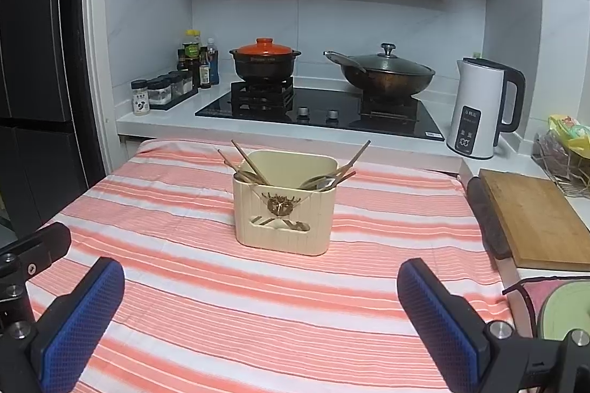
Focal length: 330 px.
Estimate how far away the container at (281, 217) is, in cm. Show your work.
True size ≈ 15.6 cm
Edges: (233, 197), (334, 207)
Size in the image = sqrt((334 - 233)^2 + (207 - 197)^2) = 101 px
Depth = focal length * true size / size in the image = 330 * 15.6 / 101 = 51.0 cm
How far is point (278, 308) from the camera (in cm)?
42.6
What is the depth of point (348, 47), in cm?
125.7
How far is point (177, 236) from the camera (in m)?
0.57
